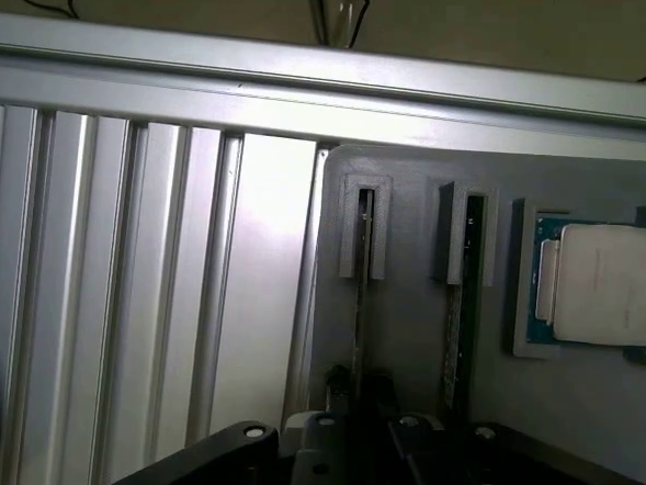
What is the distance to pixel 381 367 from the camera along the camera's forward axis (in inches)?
6.48

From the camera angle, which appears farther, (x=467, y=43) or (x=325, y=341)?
(x=467, y=43)

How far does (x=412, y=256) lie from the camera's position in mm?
164

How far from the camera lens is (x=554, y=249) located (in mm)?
151

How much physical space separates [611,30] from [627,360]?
1.16 meters

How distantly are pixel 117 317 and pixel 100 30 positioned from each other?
120 mm

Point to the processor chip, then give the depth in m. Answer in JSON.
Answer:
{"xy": [612, 285], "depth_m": 0.148}

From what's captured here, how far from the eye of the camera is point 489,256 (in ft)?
0.46

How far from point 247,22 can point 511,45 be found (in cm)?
63.5

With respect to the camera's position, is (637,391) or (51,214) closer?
(637,391)

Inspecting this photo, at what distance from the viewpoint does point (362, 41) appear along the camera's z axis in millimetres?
1040

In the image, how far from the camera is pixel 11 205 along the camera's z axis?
18.3 cm

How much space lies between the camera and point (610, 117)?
171 millimetres

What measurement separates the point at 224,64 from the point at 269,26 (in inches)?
38.91

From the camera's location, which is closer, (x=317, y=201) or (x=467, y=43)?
(x=317, y=201)

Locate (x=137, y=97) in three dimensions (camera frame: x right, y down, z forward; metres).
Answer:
(-0.077, -0.060, 0.179)

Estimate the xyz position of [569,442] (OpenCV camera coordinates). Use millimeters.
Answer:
(95, 77, 161)

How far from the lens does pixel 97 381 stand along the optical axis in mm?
183
